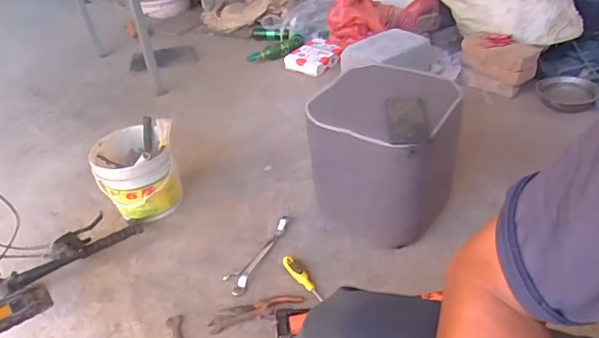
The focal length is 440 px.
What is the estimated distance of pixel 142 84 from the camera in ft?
5.703

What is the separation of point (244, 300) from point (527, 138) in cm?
99.2

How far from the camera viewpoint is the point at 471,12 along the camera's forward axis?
1.449 metres

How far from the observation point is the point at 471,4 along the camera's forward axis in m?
1.447

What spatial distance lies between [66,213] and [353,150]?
0.882m

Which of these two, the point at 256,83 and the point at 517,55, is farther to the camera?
the point at 256,83

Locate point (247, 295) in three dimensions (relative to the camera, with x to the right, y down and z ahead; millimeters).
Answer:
(-116, 282, 985)

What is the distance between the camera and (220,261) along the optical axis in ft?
3.492

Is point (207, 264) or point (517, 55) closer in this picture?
point (207, 264)

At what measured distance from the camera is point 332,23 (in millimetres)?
1747

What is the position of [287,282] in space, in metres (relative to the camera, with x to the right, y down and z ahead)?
(-0.028, 0.261, 1.014)

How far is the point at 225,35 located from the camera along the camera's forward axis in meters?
2.029

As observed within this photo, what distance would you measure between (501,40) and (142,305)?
128.7 cm

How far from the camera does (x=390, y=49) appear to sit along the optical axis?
143.8 cm

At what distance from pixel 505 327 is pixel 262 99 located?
55.29 inches

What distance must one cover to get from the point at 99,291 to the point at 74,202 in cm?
38.4

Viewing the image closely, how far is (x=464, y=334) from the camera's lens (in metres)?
0.310

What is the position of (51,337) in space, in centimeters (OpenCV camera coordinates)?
(-51.8, 35.3, 93.6)

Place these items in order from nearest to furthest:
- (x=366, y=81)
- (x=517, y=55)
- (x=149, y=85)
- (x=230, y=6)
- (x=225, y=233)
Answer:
(x=366, y=81), (x=225, y=233), (x=517, y=55), (x=149, y=85), (x=230, y=6)

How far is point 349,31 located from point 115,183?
41.28 inches

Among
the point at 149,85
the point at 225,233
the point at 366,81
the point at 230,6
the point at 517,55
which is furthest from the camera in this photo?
the point at 230,6

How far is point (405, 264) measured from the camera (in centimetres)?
99.8

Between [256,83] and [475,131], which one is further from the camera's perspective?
[256,83]
